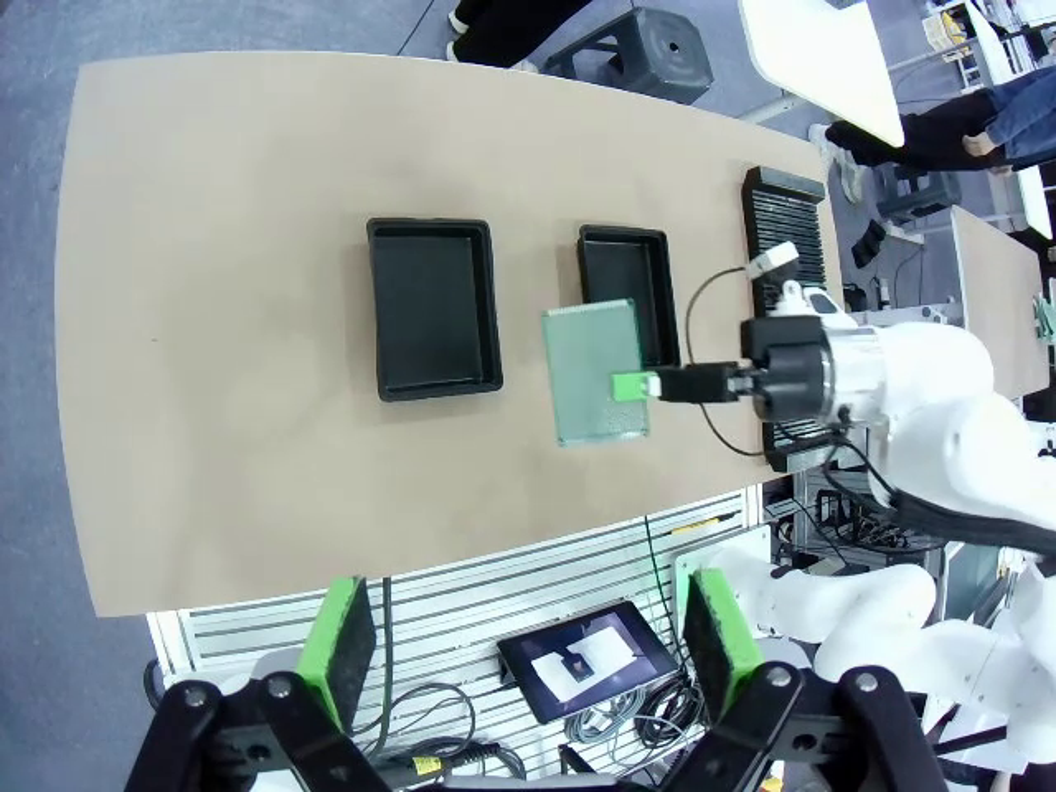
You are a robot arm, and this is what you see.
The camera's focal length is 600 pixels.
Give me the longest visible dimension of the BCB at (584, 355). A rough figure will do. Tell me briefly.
Best guess, 12 centimetres.
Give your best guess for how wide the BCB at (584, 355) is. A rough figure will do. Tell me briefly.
I'd put it at 8 centimetres.
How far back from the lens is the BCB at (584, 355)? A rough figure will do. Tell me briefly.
Roughly 51 centimetres from the viewpoint.
